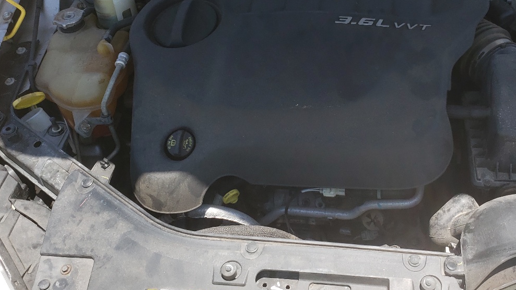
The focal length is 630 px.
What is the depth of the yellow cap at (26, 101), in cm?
116.5
